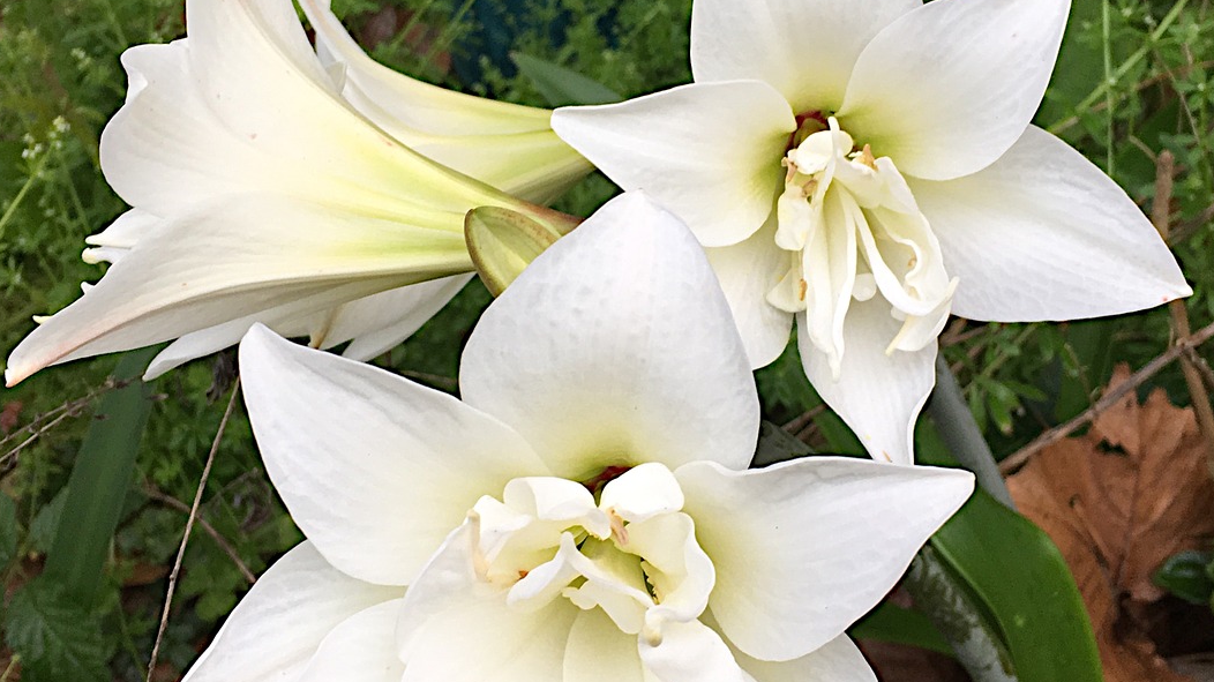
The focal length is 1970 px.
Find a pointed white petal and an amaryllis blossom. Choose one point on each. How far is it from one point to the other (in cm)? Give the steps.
Pointed white petal: pixel (237, 274), depth ≈ 39.3 cm
Amaryllis blossom: pixel (575, 602), depth ≈ 38.4 cm
Difference across the image ≈ 9.4 cm
Depth difference = 39.3 - 38.4 = 0.9 cm
Distance = √(difference across the image² + depth difference²) = √(9.4² + 0.9²) = 9.4 cm
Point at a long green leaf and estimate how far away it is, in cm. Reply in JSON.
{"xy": [76, 579], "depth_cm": 53.4}
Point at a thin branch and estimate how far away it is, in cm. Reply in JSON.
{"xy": [181, 557], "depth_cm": 48.0}
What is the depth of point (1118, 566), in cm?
59.9
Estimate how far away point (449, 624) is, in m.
0.375
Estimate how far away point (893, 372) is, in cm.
41.6
